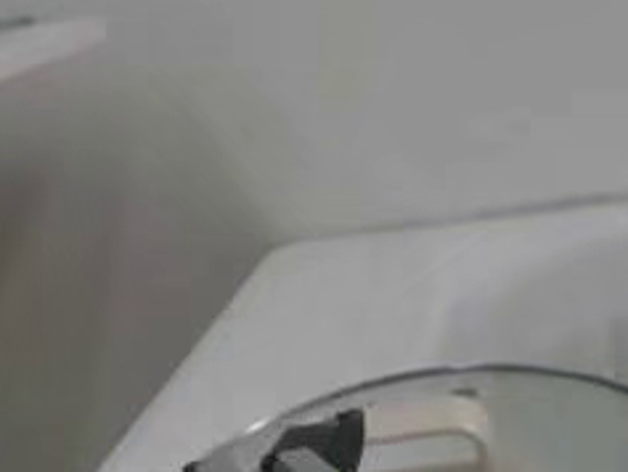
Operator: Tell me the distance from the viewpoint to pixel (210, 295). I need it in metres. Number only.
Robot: 0.799
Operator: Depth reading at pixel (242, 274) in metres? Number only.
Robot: 0.784
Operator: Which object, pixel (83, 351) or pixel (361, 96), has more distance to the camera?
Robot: pixel (83, 351)
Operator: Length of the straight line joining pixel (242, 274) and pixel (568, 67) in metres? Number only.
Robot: 0.331
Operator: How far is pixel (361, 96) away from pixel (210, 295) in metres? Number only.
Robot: 0.229
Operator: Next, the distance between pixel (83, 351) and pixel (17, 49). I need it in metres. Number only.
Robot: 0.363
